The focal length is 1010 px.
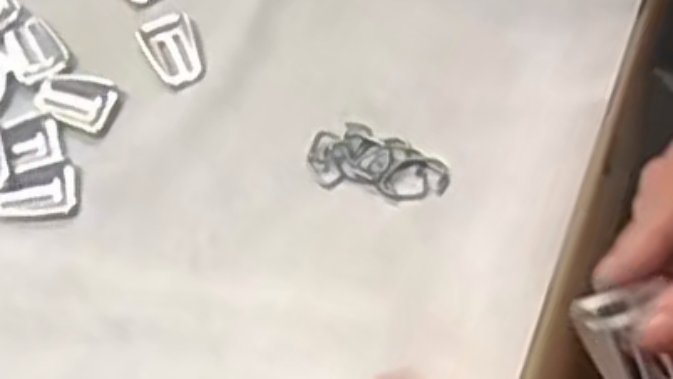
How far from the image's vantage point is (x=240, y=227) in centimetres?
47.8

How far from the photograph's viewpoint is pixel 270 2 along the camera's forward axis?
0.532m

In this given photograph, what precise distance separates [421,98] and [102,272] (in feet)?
0.563

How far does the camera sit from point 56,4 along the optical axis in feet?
1.762

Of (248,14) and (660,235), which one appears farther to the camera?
(248,14)

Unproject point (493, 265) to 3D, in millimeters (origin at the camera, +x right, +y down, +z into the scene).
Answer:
(72, 35, 459)

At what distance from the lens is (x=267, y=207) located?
480mm

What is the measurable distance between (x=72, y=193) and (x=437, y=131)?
0.176m

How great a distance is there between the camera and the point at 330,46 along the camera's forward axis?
51.6 centimetres

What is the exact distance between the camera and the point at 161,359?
455mm

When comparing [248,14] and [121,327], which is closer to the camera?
[121,327]

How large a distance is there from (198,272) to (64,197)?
0.076 m

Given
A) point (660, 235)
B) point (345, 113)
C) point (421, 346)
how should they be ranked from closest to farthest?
1. point (660, 235)
2. point (421, 346)
3. point (345, 113)

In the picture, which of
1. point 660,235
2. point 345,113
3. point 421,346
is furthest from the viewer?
point 345,113

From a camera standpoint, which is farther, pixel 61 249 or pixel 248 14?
pixel 248 14

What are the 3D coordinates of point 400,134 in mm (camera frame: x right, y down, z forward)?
(31, -26, 487)

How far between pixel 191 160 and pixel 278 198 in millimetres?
48

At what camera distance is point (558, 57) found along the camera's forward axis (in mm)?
496

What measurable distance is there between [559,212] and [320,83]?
5.33 inches

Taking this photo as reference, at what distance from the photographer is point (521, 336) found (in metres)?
0.442

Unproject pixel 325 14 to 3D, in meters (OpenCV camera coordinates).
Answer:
(-0.005, -0.091, 0.524)

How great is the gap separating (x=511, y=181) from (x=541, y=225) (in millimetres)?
26

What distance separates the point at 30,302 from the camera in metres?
0.470
